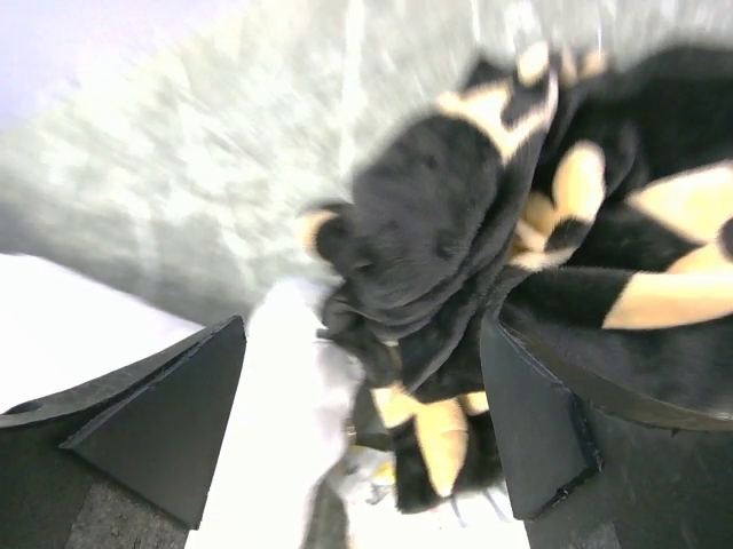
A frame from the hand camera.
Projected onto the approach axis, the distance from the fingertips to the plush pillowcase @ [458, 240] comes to 6.5 cm.
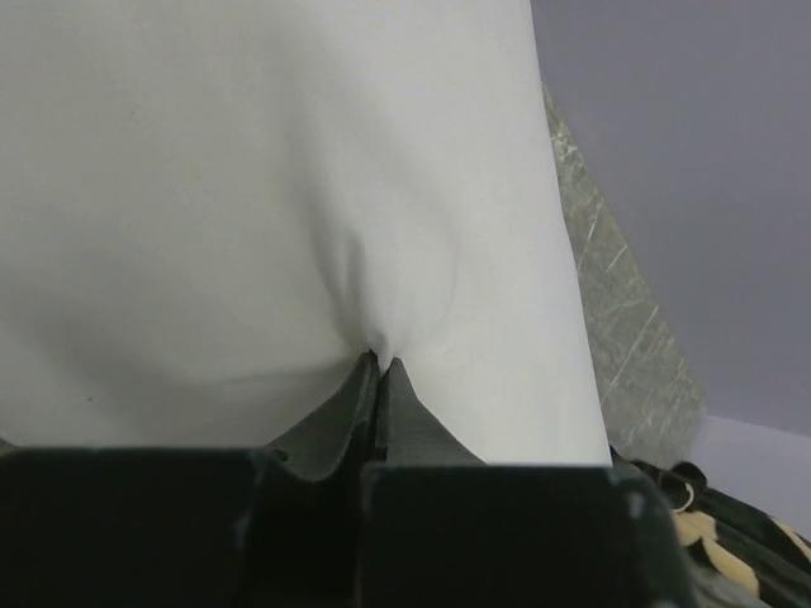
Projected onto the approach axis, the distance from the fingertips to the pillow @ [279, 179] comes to 6.3 cm.
